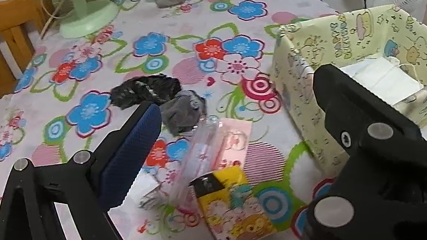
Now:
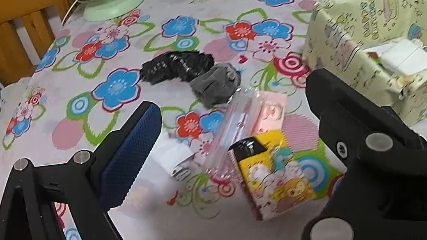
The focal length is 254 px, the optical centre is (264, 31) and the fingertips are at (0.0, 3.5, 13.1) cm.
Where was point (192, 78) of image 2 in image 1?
[159, 104]
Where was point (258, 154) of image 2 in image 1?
[216, 191]
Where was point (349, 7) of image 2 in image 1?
[317, 29]
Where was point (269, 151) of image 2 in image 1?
[227, 189]
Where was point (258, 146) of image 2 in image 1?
[216, 183]
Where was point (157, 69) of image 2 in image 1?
[125, 95]
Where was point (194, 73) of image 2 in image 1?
[160, 99]
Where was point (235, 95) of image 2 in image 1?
[200, 124]
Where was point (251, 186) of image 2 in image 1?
[211, 221]
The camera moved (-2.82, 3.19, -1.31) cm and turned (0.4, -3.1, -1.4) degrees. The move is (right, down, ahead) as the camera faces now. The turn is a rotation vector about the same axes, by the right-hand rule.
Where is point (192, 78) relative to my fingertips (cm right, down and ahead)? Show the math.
In image 1: (159, 104)
Lens distortion: too large to triangulate
Depth by eye ≈ 31.6 cm
Right of the camera ≈ -9.4 cm
Down from the camera ≈ 6.0 cm
From the fingertips = (right, down, depth) - fingertips = (-9.4, 6.0, 31.6) - (0.0, 3.5, 13.1) = (-9.4, 2.5, 18.5) cm
If I closed now, would that point be between the fingertips? no
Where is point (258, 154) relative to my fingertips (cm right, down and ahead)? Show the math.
In image 1: (216, 191)
Lens distortion: too large to triangulate
Depth by eye ≈ 19.4 cm
Right of the camera ≈ -0.6 cm
Down from the camera ≈ 10.3 cm
From the fingertips = (right, down, depth) - fingertips = (-0.6, 10.3, 19.4) - (0.0, 3.5, 13.1) = (-0.6, 6.8, 6.3) cm
If I closed now, would that point be between the fingertips? no
